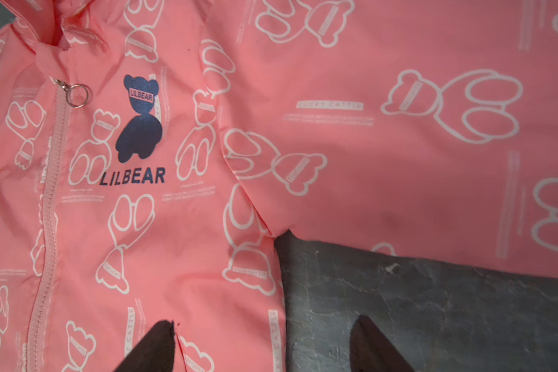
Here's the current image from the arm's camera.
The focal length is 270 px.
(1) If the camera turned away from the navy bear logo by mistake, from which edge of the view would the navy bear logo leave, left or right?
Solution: left
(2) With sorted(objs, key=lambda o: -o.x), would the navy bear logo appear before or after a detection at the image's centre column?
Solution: after
